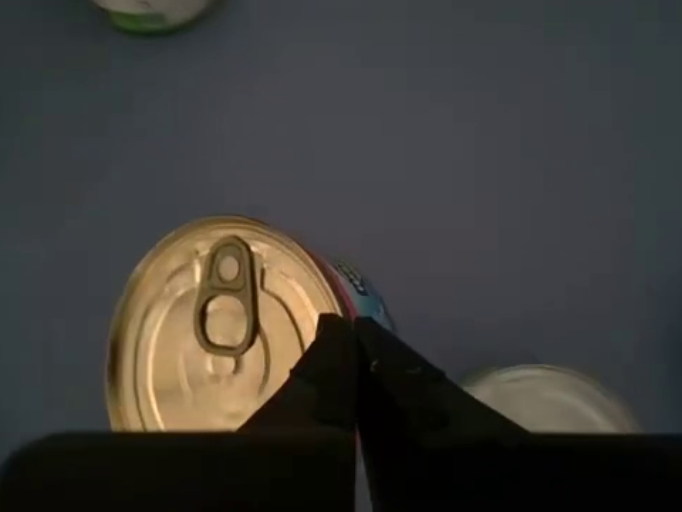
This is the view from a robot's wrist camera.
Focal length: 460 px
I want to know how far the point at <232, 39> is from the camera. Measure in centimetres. 24.3 cm
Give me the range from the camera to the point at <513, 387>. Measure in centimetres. 18.4 cm
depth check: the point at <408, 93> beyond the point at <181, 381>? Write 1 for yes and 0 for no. 1
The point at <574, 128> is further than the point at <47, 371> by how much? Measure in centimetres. 3.8 cm
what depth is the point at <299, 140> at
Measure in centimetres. 23.3 cm
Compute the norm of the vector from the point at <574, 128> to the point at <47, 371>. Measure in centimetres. 28.4 cm
